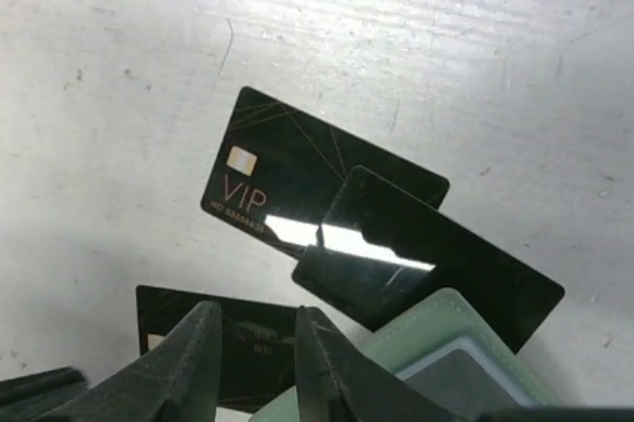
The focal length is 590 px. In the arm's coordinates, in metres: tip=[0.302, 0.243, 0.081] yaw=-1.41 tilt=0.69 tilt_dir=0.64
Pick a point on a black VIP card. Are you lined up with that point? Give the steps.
Black VIP card: at (282, 168)
Going straight down, the gripper lands at: (335, 240)
Gap right in the picture ~ -0.022 m
Gap up in the picture ~ 0.027 m
Picture right, in the arm's axes = (cos(yaw), sin(yaw)) = (cos(-1.41), sin(-1.41)) = (0.160, -0.987)
Picture up, in the arm's axes = (-sin(yaw), cos(yaw)) = (0.987, 0.160)
Move = gap right * picture right + gap up * picture up = -0.022 * (0.160, -0.987) + 0.027 * (0.987, 0.160) = (0.023, 0.026) m
New position = tip + move = (0.302, 0.243) + (0.023, 0.026) = (0.325, 0.269) m
Length of the move = sqrt(0.023**2 + 0.026**2) = 0.035 m
Lined up (within 0.02 m)? 0.035 >= 0.02, so no
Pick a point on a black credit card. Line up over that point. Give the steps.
Black credit card: at (387, 249)
Going straight down, the gripper lands at: (335, 240)
Gap right in the picture ~ 0.020 m
Gap up in the picture ~ -0.001 m
Picture right, in the arm's axes = (cos(yaw), sin(yaw)) = (cos(-1.41), sin(-1.41)) = (0.160, -0.987)
Picture up, in the arm's axes = (-sin(yaw), cos(yaw)) = (0.987, 0.160)
Move = gap right * picture right + gap up * picture up = 0.020 * (0.160, -0.987) + (-0.001) * (0.987, 0.160) = (0.002, -0.020) m
New position = tip + move = (0.302, 0.243) + (0.002, -0.020) = (0.304, 0.223) m
Length of the move = sqrt(0.002**2 + (-0.020)**2) = 0.02010 m
Lined up already (within 0.02 m)? 0.02010 >= 0.02, so no
